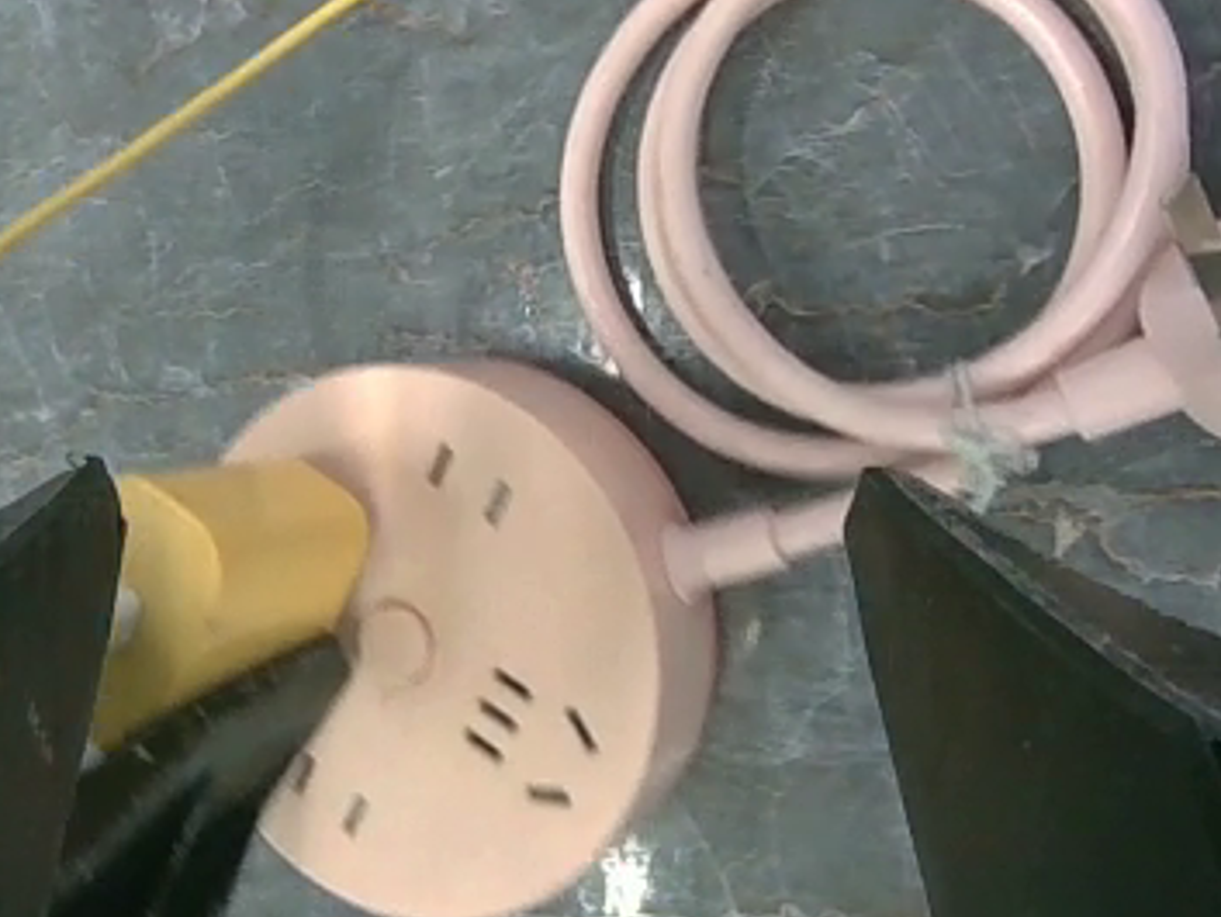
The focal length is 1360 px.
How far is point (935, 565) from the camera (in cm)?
12.0
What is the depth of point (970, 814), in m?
0.112
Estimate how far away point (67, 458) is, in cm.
31.5
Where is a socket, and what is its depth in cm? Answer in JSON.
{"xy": [520, 707], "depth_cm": 23.0}
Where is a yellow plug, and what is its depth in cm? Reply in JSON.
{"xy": [243, 551], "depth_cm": 21.0}
